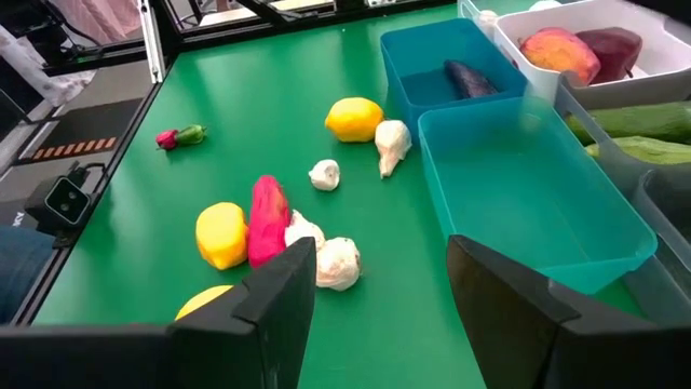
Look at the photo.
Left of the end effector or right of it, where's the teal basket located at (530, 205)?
The teal basket located at (530, 205)? right.

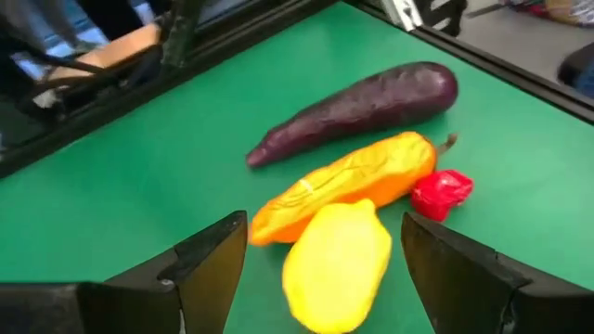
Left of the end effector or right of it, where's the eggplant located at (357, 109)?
The eggplant located at (357, 109)? right.

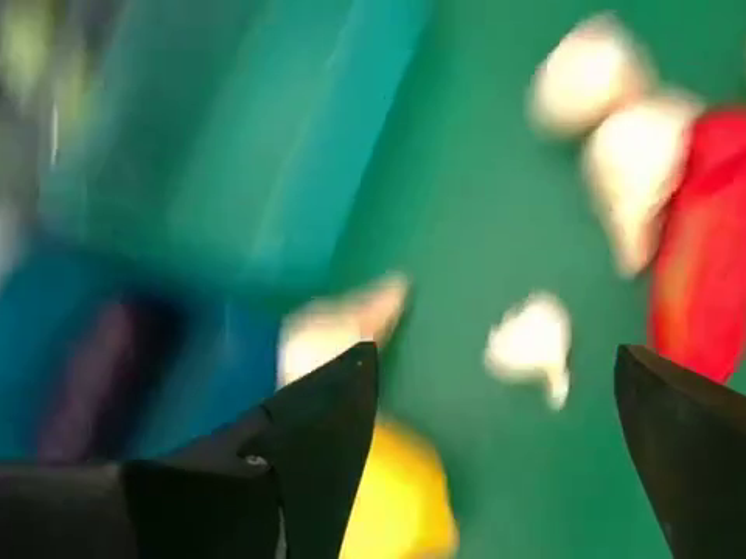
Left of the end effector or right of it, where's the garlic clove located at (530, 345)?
The garlic clove located at (530, 345)? right.

